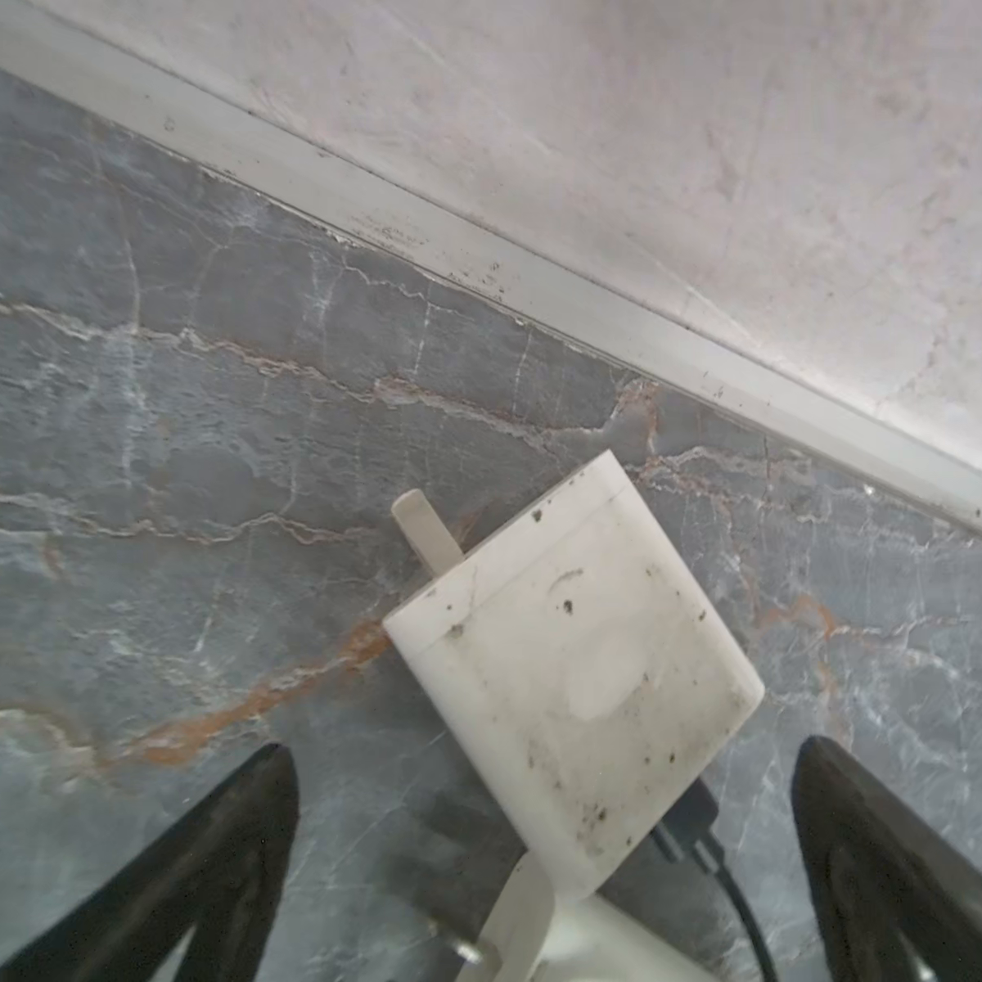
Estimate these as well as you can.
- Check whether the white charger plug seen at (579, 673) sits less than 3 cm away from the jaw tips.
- Yes.
